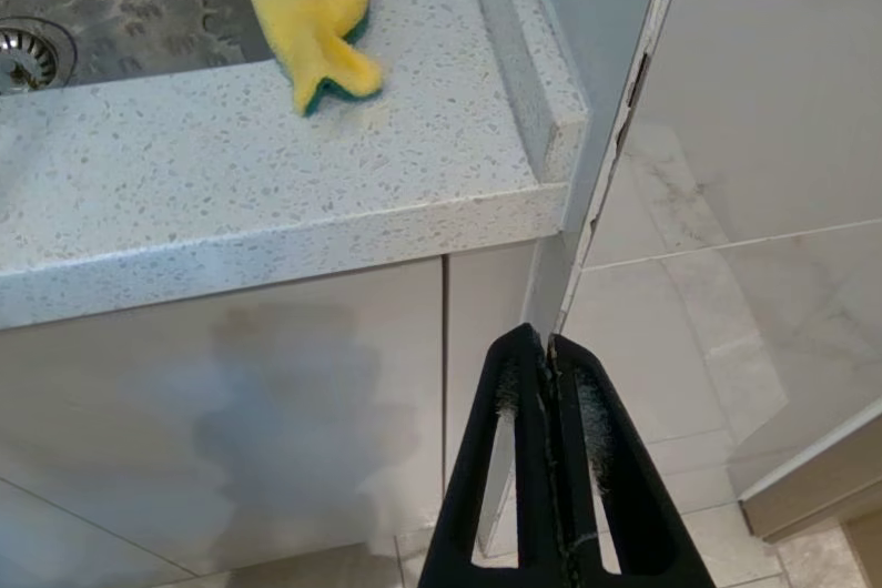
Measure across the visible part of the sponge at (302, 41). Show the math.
Actual size ~ 4.8 cm
Opposite edges: (270, 51), (362, 24)
Size in the image = sqrt((362 - 270)**2 + (51 - 24)**2) = 96 px
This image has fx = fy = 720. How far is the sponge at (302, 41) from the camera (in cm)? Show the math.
Depth = focal length * actual size / size in the image = 720 * 4.8 / 96 = 36.0 cm
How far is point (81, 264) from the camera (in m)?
0.294
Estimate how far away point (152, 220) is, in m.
0.300
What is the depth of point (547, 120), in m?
0.308
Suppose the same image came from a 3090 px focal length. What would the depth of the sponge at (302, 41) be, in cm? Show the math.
Depth = focal length * actual size / size in the image = 3090 * 4.8 / 96 = 154.5 cm
